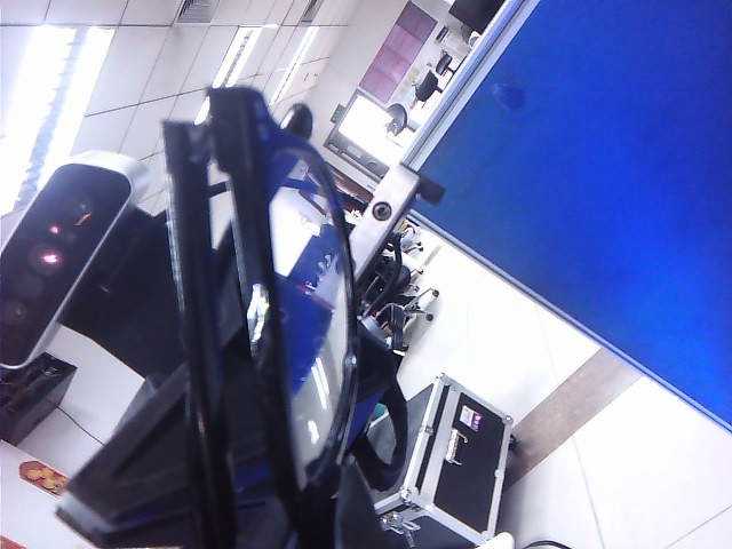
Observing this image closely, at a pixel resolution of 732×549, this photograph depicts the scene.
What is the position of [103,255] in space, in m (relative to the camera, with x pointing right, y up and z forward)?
(-0.087, 0.006, 0.170)

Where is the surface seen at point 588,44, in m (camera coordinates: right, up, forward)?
(0.173, 0.184, 0.419)

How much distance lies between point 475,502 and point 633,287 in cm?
176.1

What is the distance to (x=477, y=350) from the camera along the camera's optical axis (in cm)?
373.3

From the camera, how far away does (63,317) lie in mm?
166

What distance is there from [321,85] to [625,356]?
560.3 centimetres

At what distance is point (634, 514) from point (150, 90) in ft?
12.051

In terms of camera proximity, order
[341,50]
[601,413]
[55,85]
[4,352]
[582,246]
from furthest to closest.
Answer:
[341,50] > [55,85] > [601,413] > [582,246] > [4,352]

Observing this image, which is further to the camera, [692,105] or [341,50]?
[341,50]

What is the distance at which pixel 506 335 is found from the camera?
3.457 metres

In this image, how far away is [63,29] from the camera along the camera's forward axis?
2.554 m

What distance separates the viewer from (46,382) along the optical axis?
2735 millimetres

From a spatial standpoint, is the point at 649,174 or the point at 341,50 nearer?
the point at 649,174

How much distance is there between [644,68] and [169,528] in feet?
1.521

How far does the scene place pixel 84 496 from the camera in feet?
0.294

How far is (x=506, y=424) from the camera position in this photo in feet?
8.110

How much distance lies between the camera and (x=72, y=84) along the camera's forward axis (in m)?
2.817

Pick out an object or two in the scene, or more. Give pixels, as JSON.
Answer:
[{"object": "temples", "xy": [189, 297]}, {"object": "glasses", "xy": [303, 332]}]
